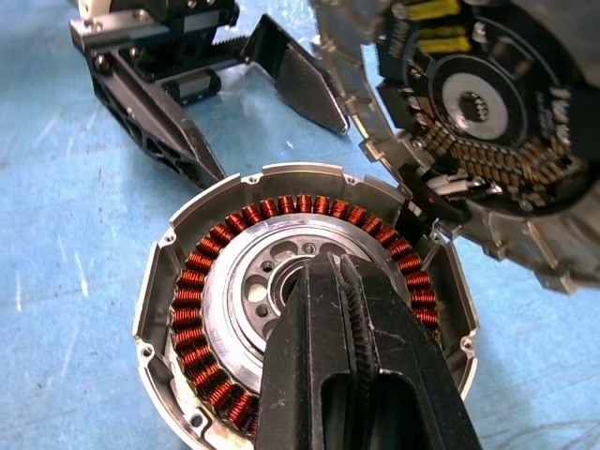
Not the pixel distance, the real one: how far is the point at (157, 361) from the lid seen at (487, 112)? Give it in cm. 9.3
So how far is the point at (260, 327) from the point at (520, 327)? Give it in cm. 9.7
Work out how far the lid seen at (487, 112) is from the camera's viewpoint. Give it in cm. 7.3
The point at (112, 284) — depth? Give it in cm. 13.6
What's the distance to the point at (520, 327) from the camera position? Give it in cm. 13.2
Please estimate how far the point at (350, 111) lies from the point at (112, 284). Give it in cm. 10.3
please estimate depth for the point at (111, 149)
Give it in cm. 17.7
